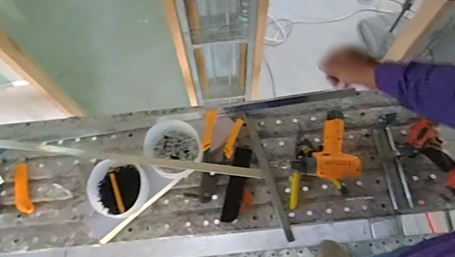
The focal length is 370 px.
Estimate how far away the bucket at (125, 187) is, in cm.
101.5
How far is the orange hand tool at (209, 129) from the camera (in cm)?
107.9
